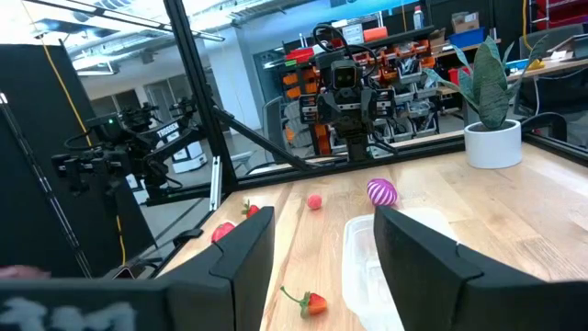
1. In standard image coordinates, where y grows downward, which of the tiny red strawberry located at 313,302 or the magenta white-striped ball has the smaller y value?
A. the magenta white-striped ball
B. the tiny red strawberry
A
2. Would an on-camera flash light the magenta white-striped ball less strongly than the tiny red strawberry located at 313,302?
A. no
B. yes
B
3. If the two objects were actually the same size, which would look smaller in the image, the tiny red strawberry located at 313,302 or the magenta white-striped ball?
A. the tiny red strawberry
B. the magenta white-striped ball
B
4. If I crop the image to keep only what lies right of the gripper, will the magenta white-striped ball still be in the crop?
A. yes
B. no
A
